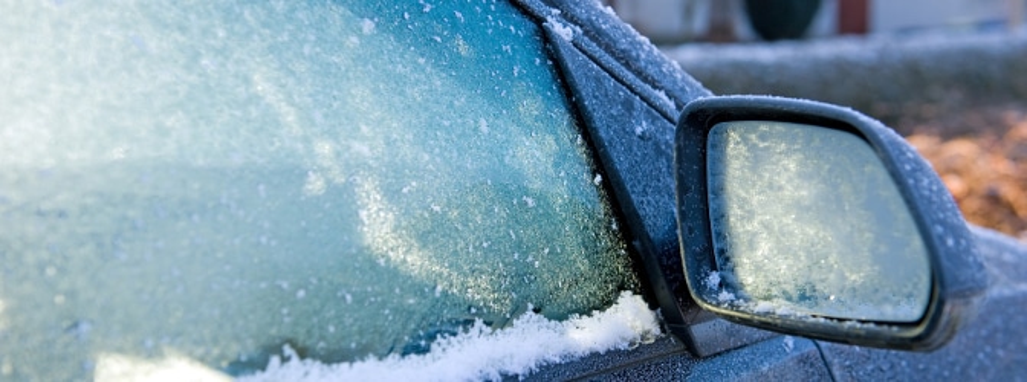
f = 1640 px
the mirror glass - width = 172 millimeters
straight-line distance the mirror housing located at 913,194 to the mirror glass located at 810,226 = 101 millimeters
